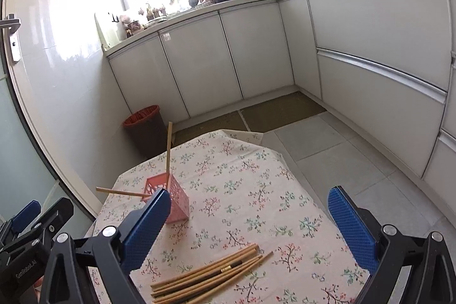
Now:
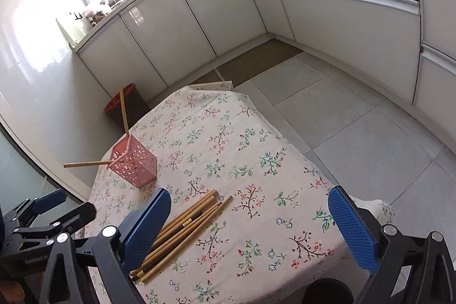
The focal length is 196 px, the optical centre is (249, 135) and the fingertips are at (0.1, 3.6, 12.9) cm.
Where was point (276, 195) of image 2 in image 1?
[313, 255]
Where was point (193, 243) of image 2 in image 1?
[231, 287]
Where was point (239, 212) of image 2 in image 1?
[279, 266]
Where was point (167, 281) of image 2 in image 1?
out of view
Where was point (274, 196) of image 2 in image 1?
[310, 255]
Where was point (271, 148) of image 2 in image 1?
[310, 214]
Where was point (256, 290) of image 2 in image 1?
out of view
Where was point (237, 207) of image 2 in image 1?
[277, 261]
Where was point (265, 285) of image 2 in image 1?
out of view
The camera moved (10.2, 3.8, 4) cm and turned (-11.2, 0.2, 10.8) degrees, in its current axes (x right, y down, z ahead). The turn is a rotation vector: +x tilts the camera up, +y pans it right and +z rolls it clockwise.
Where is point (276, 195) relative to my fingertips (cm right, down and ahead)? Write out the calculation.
In image 1: (313, 255)
Lens distortion: too large to triangulate
Depth by eye ≈ 27.7 cm
Right of the camera ≈ 4.0 cm
Down from the camera ≈ 8.8 cm
Offset = (right, down, depth) − fingertips = (4.0, 8.8, 27.7) − (0.1, 3.6, 12.9) = (3.9, 5.2, 14.8) cm
Between the fingers? no
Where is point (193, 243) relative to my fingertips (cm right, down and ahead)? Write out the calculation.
In image 1: (231, 287)
Lens distortion: too large to triangulate
Depth by eye ≈ 27.1 cm
Right of the camera ≈ -9.0 cm
Down from the camera ≈ 17.3 cm
Offset = (right, down, depth) − fingertips = (-9.0, 17.3, 27.1) − (0.1, 3.6, 12.9) = (-9.1, 13.7, 14.2) cm
Between the fingers? no
